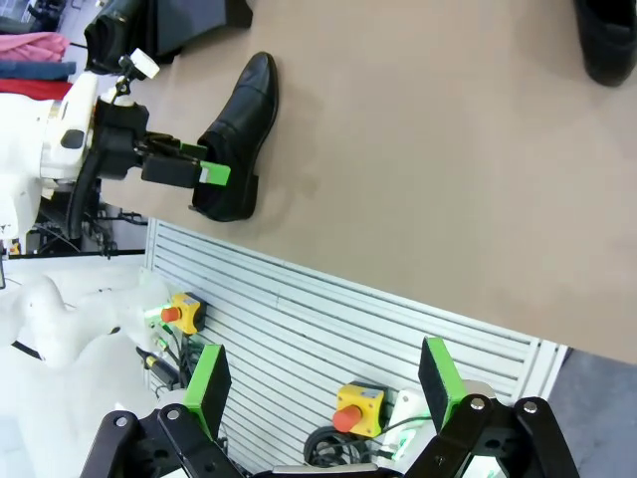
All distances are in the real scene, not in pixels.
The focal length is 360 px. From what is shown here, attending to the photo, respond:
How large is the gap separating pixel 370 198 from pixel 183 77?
0.504 m

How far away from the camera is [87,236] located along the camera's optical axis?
9.872 feet

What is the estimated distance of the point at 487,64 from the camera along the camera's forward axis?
35.9 cm

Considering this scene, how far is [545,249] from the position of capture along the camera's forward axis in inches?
13.36

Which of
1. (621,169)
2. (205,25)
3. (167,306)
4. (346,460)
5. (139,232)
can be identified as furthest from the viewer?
(139,232)

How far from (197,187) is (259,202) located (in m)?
0.100

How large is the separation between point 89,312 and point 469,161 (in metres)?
0.826

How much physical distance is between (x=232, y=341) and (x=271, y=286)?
19.0cm

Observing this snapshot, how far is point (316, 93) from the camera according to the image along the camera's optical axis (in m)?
0.492

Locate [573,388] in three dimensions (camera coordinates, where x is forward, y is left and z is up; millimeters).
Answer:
(990, -913, -510)

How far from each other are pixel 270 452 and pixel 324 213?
0.615 metres

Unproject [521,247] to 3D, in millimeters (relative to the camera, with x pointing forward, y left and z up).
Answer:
(355, -223, -1)

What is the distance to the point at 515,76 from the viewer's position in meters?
0.342

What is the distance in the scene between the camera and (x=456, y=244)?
39.7cm

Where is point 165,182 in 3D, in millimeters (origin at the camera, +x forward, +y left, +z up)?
(371, 169, 70)

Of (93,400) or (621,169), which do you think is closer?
(621,169)

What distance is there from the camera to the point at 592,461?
907 mm

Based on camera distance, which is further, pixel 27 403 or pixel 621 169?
pixel 27 403

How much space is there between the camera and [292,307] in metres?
0.705

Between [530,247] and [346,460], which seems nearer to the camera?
[530,247]

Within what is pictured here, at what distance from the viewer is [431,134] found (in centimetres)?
40.6

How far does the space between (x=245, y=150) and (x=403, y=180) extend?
0.759 feet

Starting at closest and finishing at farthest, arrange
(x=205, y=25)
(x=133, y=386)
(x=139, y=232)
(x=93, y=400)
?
(x=205, y=25), (x=93, y=400), (x=133, y=386), (x=139, y=232)
